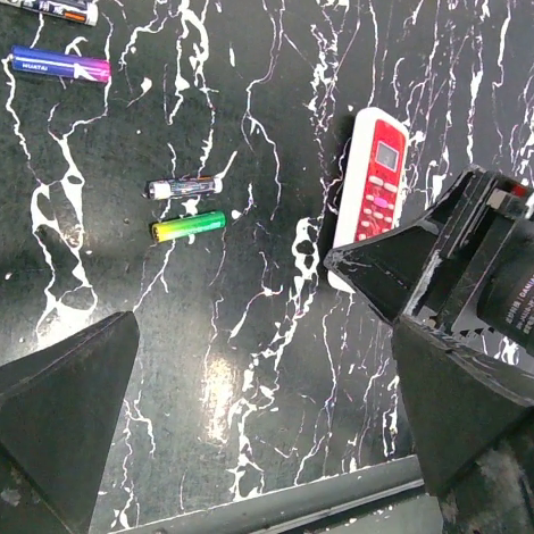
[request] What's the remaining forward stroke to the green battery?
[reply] 0.095 metres
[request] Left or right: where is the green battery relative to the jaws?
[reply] Left
